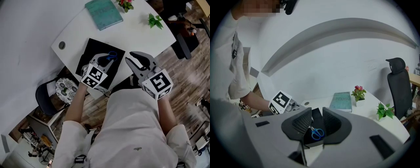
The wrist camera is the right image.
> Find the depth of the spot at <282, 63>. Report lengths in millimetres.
about 606 millimetres
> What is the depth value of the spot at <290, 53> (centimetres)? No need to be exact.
about 54 centimetres
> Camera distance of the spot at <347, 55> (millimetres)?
about 397 millimetres
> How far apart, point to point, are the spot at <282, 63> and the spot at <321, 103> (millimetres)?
about 734 millimetres
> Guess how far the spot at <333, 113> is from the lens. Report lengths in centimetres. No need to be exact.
about 7 centimetres
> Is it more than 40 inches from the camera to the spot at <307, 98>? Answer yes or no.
no
